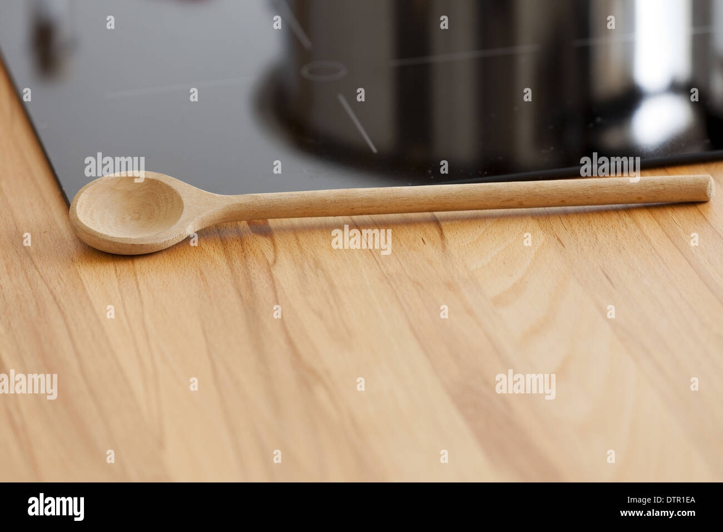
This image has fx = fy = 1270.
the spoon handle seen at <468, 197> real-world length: 0.23 metres.
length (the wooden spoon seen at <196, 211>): 0.29 metres.
